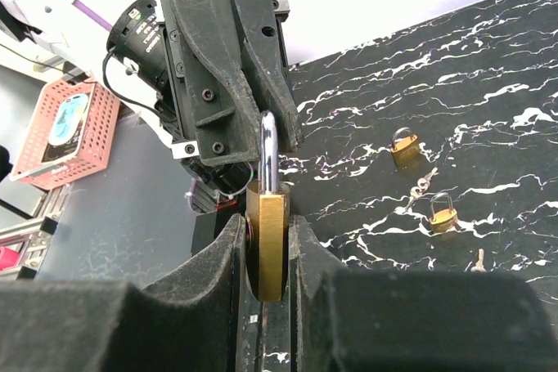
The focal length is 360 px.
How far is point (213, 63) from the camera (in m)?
0.17
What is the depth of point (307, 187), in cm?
51.9
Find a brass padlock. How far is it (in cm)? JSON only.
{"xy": [267, 217], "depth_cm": 12.4}
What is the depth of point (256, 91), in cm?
16.3
